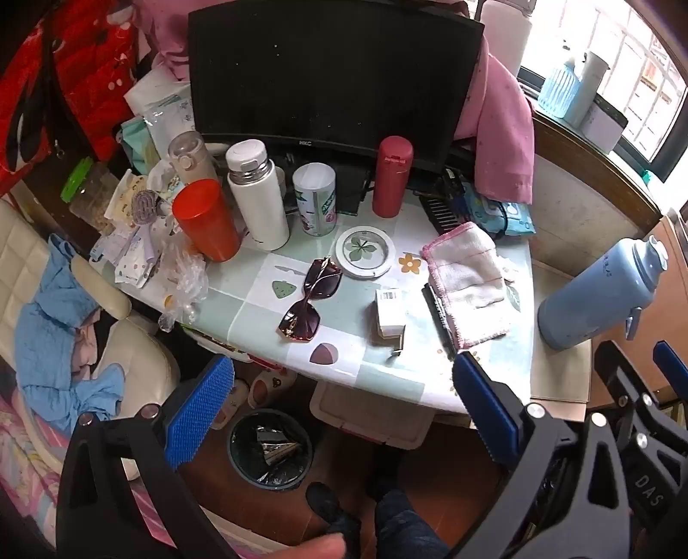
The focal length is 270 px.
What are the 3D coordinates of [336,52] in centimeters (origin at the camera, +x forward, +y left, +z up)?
(30.1, 1.0, 35.7)

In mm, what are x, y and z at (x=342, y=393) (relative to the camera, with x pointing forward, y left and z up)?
(536, 1, -243)

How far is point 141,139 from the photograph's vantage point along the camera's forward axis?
395 mm

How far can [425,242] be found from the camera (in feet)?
1.571

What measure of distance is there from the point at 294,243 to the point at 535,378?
630 millimetres

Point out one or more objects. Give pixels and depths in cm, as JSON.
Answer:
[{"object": "cluttered table", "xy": [387, 379], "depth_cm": 36.1}, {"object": "black monitor", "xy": [336, 73], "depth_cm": 33.2}, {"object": "waste bin", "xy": [270, 449], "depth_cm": 77.3}]

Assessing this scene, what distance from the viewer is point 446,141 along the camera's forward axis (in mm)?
389

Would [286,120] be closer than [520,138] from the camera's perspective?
No

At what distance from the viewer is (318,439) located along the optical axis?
929mm

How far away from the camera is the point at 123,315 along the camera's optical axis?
1.591ft

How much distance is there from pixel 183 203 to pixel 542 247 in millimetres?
876

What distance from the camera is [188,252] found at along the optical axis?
38.7 cm

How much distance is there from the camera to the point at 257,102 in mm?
387

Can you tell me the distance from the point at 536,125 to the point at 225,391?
23.94 inches

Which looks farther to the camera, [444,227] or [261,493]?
[261,493]

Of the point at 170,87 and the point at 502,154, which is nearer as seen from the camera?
the point at 502,154

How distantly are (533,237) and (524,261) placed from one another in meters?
0.238

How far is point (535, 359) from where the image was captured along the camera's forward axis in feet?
1.655
